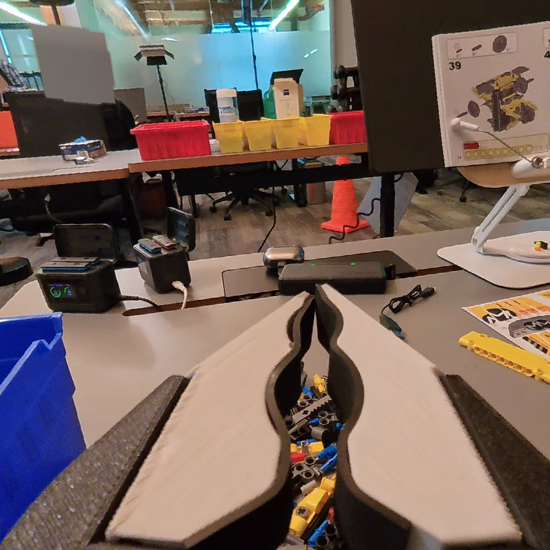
Query: Distance of the spot at x=191, y=465 from the lens?
Options: 5.0 centimeters | 7.3 centimeters | 10.6 centimeters
Result: 7.3 centimeters
Query: Distance of the spot at x=493, y=341 from the lens?
Options: 36.8 centimeters | 20.6 centimeters | 65.8 centimeters | 117.8 centimeters
Result: 36.8 centimeters
Query: Distance of the spot at x=315, y=109 from the lens?
Options: 142.8 centimeters | 74.7 centimeters | 273.2 centimeters | 522.4 centimeters
Result: 522.4 centimeters
Query: Distance of the spot at x=204, y=278 from the lens?
Options: 60.9 centimeters | 94.2 centimeters
Result: 60.9 centimeters
Query: Distance of the spot at x=258, y=349 from the lens?
Options: 10.4 centimeters | 21.9 centimeters | 46.1 centimeters
Result: 10.4 centimeters
Query: Distance of the spot at x=201, y=229 from the lens?
Options: 111.6 centimeters | 385.8 centimeters | 207.5 centimeters | 60.0 centimeters
Result: 385.8 centimeters
Query: Could you tell me how far apart the spot at x=493, y=341 and the spot at x=315, y=109 really are?
Options: 250.4 centimeters | 173.5 centimeters | 361.3 centimeters | 521.4 centimeters
Result: 521.4 centimeters
